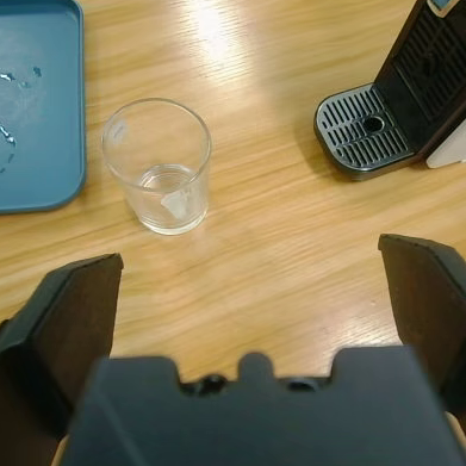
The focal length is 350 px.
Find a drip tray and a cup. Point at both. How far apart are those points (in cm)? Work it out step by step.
Drip tray: at (360, 134), depth ≈ 32.5 cm
Cup: at (156, 140), depth ≈ 30.9 cm
Difference across the image ≈ 18.3 cm
Depth difference = 32.5 - 30.9 = 1.6 cm
Straight-line distance = sqrt(difference across the image^2 + depth difference^2) = sqrt(18.3^2 + 1.6^2) = 18.4 cm
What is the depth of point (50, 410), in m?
0.08
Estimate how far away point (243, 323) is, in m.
0.29
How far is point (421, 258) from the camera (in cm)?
9.6
